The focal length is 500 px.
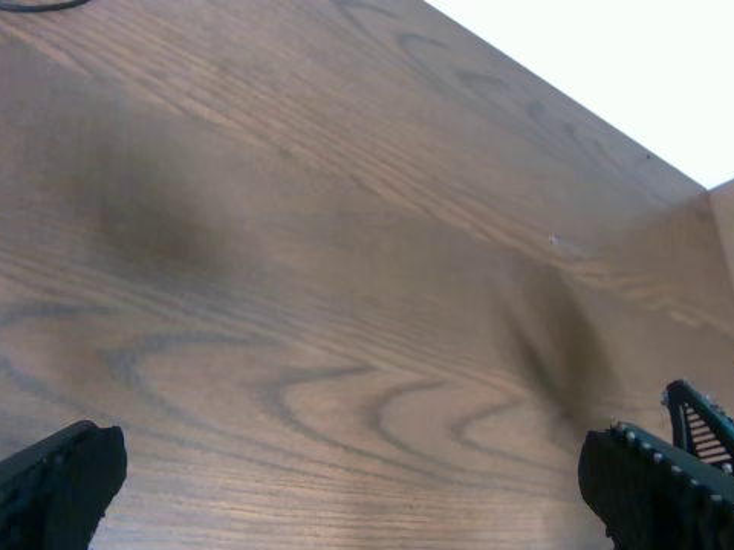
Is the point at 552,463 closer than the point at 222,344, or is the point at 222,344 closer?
the point at 222,344

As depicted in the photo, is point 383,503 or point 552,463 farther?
point 552,463

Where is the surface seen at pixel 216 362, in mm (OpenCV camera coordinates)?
(-113, 66, 370)

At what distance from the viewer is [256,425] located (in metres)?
0.37

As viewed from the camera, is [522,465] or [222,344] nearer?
[222,344]

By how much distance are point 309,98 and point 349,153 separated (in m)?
0.07

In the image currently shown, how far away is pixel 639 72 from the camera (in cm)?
78.8

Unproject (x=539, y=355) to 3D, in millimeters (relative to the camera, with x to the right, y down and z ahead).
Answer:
(198, 92, 575)

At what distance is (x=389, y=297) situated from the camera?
48.2cm

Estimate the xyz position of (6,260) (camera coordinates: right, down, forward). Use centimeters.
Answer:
(-23.5, -1.0, 31.6)

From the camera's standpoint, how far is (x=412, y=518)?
0.42m

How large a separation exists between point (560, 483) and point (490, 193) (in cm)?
34.2

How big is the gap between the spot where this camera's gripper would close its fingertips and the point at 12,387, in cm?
29.6

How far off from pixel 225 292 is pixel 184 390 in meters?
0.08

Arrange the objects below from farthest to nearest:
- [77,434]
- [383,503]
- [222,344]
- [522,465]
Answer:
[522,465], [383,503], [222,344], [77,434]

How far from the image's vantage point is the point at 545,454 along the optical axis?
52.8cm

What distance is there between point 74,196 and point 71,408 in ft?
0.49

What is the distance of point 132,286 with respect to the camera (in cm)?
35.4

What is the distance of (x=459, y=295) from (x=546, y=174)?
29.0 cm

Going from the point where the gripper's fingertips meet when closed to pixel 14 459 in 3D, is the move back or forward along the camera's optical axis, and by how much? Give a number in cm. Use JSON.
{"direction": "back", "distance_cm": 2.1}

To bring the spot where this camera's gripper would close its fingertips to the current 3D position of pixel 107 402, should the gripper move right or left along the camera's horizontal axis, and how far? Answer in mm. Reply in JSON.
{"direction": "left", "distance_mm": 168}

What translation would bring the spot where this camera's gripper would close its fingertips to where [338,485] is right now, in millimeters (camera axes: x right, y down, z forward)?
(-20, 133, 296)

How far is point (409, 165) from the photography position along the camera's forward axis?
559mm

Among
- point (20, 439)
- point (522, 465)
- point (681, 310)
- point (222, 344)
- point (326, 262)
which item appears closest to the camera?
point (20, 439)

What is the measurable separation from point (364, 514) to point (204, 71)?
409 millimetres

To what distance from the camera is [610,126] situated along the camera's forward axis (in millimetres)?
887

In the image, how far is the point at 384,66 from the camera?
1.943 ft
